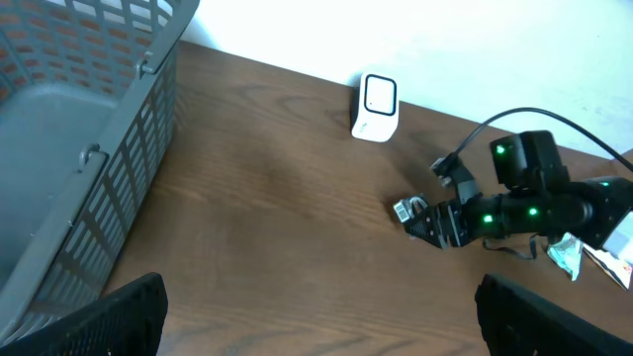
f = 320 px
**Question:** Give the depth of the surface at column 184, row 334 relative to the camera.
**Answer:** 430 mm.

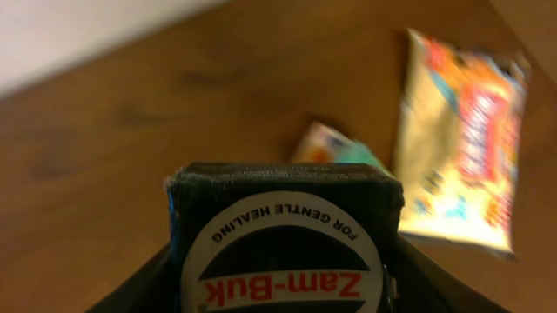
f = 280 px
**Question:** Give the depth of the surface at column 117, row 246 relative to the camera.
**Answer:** 266 mm.

